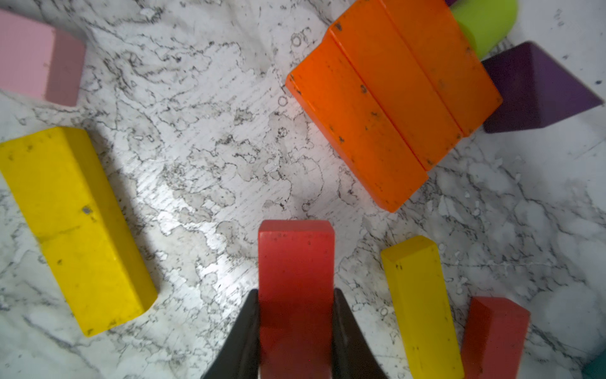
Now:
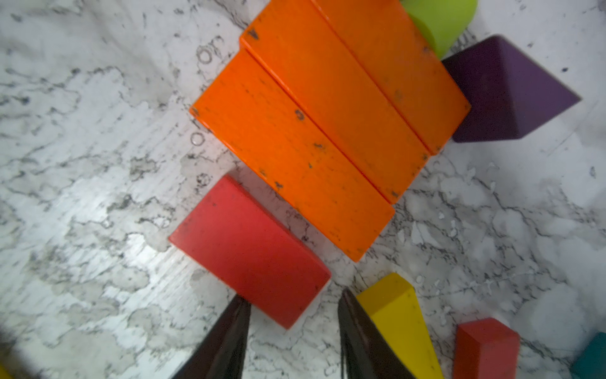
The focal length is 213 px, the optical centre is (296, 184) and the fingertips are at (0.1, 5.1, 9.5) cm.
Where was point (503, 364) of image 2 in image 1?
[511, 336]
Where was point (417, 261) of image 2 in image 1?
[441, 230]
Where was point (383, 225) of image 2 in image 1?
[417, 187]
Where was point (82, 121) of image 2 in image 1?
[210, 78]
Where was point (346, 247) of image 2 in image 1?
[386, 198]
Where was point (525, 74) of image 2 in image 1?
[551, 74]
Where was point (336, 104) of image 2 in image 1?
[392, 84]
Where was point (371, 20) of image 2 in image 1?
[426, 23]
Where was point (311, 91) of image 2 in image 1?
[374, 72]
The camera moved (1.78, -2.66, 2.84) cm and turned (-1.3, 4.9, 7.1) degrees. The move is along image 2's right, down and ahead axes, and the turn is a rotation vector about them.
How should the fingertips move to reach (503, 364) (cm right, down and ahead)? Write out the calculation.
In image 1: (511, 336)
Lens distortion: small
With the camera's turn undone = (511, 336) rotated by (1.3, -4.9, -7.1) degrees = (489, 293)
Parallax in y = 293 - 364 = -71 px
Pixels from centre = 293 - 184 = 109 px
Depth = (focal length * move down - pixels from centre * move ahead) / parallax = (213 * (-2.66) - 109 * 2.84) / (-71) = (-566.58 - 309.56) / (-71) = -876.14 / (-71) = 12.3 cm
Right of the camera ≈ 12.0 cm
Down from the camera ≈ 9.7 cm
From the fingertips = (right, down, depth) - fingertips = (12.0, 9.7, 12.3) - (0.1, 5.1, 9.5) = (11.9, 4.6, 2.8) cm
Would the fingertips close on that exact spot? no
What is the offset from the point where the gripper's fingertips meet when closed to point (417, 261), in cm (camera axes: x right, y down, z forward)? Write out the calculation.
In image 1: (441, 230)
Lens distortion: small
With the camera's turn undone = (441, 230) rotated by (1.3, -4.9, -7.1) degrees = (419, 207)
Parallax in y = 207 - 261 = -54 px
Pixels from centre = 207 - 184 = 23 px
Depth = (focal length * move down - pixels from centre * move ahead) / parallax = (213 * (-2.66) - 23 * 2.84) / (-54) = (-566.58 - 65.32) / (-54) = -631.9 / (-54) = 11.7 cm
Right of the camera ≈ 6.7 cm
Down from the camera ≈ 3.9 cm
From the fingertips = (right, down, depth) - fingertips = (6.7, 3.9, 11.7) - (0.1, 5.1, 9.5) = (6.6, -1.2, 2.2) cm
Would the fingertips close on that exact spot? no
